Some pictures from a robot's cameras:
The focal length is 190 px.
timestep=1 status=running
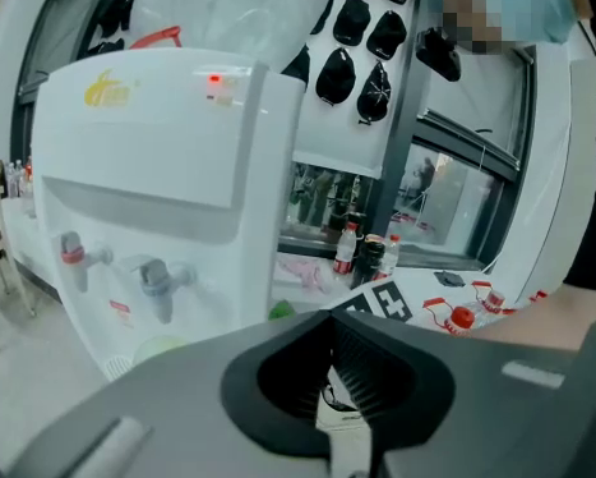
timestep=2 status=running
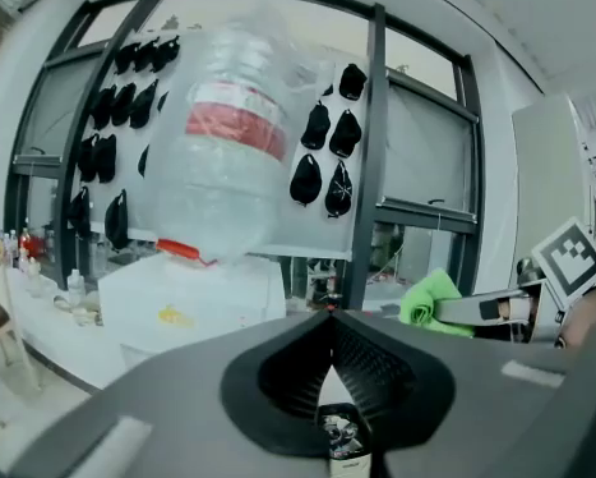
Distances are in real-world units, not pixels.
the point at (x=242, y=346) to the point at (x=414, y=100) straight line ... 136.8cm
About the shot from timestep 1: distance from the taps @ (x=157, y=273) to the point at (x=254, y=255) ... 7.6cm
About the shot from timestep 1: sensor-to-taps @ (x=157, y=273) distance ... 13.3cm
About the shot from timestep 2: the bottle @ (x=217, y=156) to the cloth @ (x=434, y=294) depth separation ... 6.9cm
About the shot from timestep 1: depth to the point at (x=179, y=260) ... 17.4cm
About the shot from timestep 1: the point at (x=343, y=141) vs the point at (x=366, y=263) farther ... the point at (x=343, y=141)
